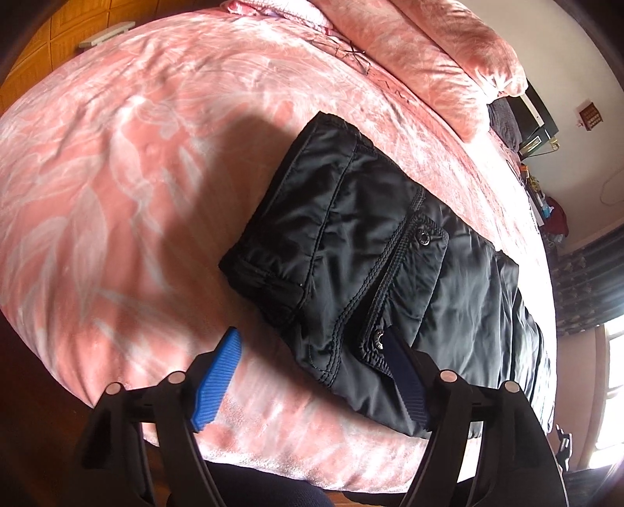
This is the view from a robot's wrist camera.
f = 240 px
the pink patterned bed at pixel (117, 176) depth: 0.122 meters
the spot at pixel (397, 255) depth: 0.154 meters
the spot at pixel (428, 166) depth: 0.308 meters
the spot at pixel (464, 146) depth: 0.482 meters
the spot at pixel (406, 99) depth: 0.397 meters
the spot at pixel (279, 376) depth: 0.133 meters
